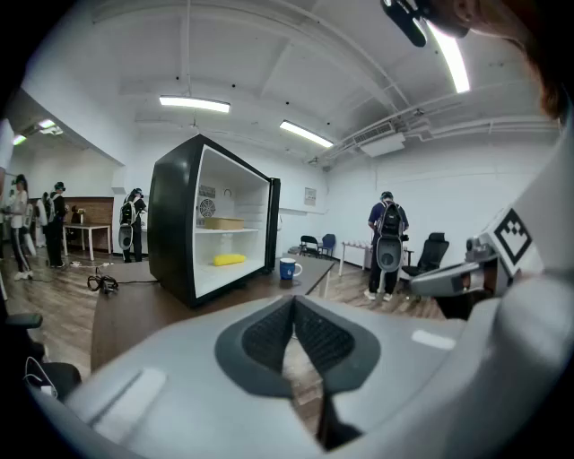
farther from camera: the surface at (388, 132) or the surface at (278, 157)? Reply in plain English.
Of the surface at (388, 132) and the surface at (278, 157), the one sitting further away is the surface at (278, 157).
closer to camera: the surface at (229, 261) or the surface at (257, 294)? Reply in plain English.
In the comparison between the surface at (229, 261) and the surface at (257, 294), the closer to the camera is the surface at (257, 294).
Is the surface at (369, 155) more distant from the camera than 1.5 m? Reply YES or NO.
YES
Estimate how far from the lens the surface at (262, 267) is. Answer in metres. Reply in plain English.
The scene depth at the surface at (262, 267) is 0.66 m.
